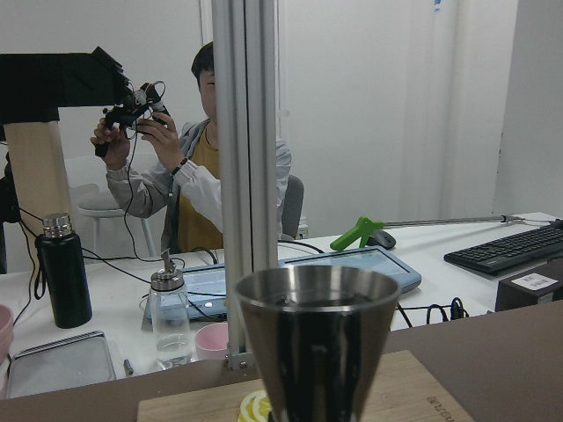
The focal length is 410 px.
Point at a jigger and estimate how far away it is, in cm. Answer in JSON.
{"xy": [318, 320], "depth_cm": 9.6}
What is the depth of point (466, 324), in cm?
60.9
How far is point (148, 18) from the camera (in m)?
2.114
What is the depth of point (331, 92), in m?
2.484
